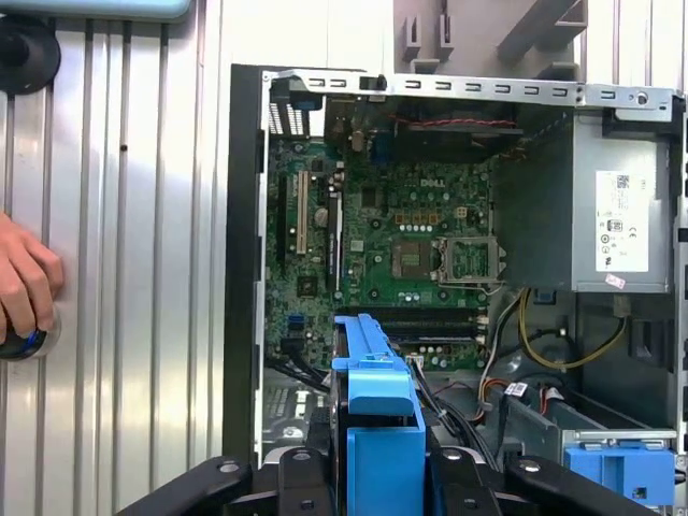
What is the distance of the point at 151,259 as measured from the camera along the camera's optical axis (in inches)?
18.18

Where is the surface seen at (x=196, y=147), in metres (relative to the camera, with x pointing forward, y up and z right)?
(0.467, 0.128, -0.161)

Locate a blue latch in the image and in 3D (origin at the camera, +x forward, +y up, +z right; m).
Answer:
(617, 473), at (0.316, -0.157, 0.207)

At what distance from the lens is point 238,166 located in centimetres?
29.4

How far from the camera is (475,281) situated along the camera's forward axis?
441 millimetres

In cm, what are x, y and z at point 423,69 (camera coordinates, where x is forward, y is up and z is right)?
(44.1, 20.3, 8.4)

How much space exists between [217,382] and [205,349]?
0.122ft

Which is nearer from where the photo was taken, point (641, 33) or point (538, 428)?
point (538, 428)

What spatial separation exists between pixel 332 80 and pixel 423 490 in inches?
10.56

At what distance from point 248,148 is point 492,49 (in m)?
0.340

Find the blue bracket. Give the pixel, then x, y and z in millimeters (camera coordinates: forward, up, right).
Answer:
(376, 413), at (116, -41, 9)

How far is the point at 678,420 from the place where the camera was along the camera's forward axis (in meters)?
0.319

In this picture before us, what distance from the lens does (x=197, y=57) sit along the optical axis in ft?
1.537

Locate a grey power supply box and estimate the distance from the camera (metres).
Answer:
[624, 214], 0.327 metres

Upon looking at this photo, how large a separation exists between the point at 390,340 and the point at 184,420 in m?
0.240

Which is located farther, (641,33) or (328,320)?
(641,33)

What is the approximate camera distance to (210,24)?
470mm

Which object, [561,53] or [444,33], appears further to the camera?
[561,53]

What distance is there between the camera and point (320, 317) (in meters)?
0.451

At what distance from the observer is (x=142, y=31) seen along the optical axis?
46.6 cm
